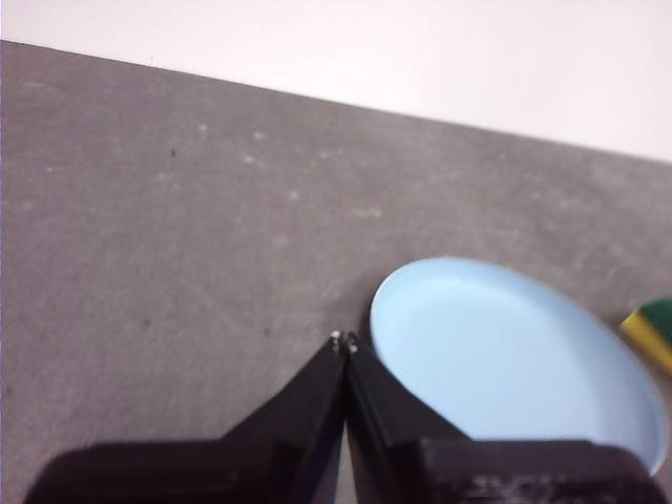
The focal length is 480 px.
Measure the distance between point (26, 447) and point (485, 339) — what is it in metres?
0.286

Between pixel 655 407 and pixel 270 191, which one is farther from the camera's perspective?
pixel 270 191

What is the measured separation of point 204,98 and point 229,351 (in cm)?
44.8

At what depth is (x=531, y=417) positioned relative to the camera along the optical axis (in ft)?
0.999

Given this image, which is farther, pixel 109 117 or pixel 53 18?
pixel 53 18

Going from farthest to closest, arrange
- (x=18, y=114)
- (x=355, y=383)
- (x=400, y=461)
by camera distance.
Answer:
(x=18, y=114) > (x=355, y=383) > (x=400, y=461)

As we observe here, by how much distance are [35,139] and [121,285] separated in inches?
8.71

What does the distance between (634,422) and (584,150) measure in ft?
2.392

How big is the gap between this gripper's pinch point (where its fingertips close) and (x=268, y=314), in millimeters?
198

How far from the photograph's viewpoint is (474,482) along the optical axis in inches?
2.04

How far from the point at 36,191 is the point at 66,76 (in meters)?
0.276

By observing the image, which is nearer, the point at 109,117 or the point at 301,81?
the point at 109,117

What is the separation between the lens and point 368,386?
0.321 ft

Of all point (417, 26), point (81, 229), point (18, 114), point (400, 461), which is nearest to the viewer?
point (400, 461)

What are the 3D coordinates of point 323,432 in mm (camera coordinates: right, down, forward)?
(-4, 34, 91)

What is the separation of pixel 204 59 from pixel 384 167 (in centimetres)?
31.8

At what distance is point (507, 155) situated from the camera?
0.766 m

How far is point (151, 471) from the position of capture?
0.174 ft

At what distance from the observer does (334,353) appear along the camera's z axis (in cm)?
11.6

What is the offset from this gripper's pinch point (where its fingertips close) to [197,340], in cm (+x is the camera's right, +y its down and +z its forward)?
(-8.8, 2.6, 15.6)

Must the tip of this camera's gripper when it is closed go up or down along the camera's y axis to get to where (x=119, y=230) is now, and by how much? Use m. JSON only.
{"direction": "up", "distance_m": 0.043}

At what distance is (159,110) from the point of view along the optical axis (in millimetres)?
559

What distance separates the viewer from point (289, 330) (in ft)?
1.038

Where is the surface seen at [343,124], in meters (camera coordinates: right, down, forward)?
(0.000, -0.186, 0.692)

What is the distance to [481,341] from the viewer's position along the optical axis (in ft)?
1.160

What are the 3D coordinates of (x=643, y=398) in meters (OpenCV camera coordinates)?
(0.205, 0.100, 0.329)

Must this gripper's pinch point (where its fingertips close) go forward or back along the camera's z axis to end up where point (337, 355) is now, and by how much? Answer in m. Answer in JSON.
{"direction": "back", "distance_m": 0.019}
